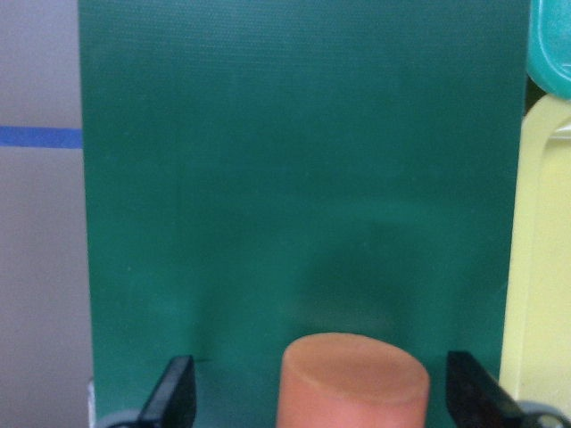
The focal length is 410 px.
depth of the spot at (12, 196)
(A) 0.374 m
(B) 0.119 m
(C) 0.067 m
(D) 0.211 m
D
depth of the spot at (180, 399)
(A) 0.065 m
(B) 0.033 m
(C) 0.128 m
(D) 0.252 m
C
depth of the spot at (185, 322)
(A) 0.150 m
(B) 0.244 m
A
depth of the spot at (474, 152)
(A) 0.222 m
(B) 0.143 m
B
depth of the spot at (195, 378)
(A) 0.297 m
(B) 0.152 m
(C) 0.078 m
B
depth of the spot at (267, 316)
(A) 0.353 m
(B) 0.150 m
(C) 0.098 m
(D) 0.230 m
B
